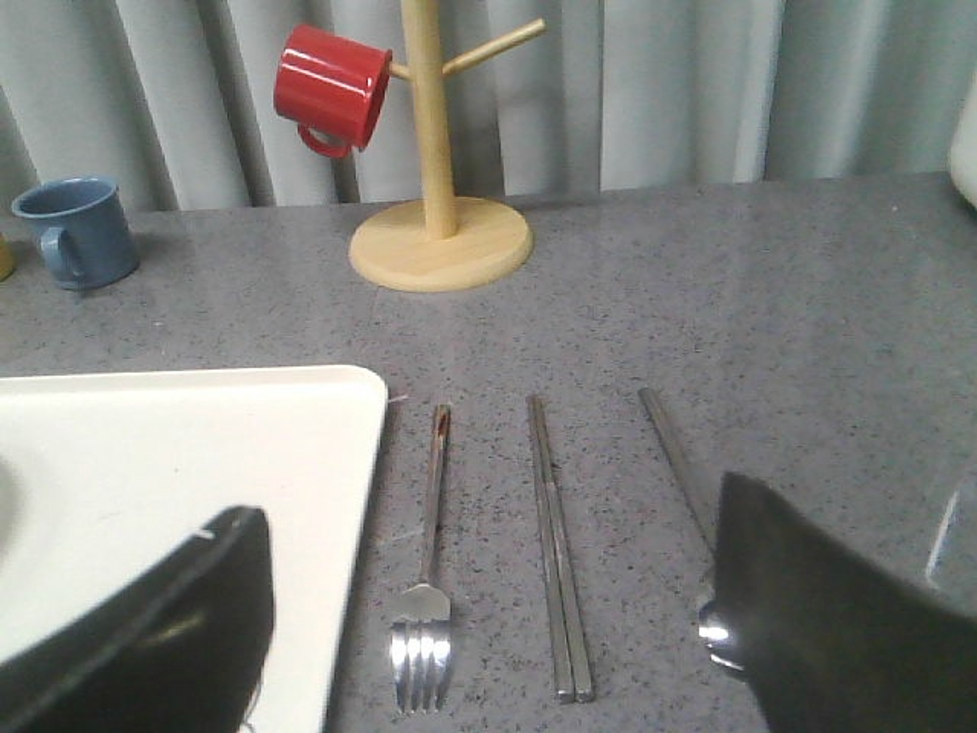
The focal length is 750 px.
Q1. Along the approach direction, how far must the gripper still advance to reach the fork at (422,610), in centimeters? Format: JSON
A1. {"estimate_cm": 17.4}

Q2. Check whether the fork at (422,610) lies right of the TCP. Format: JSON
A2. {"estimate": false}

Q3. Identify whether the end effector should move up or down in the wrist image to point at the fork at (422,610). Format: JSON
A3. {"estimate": "down"}

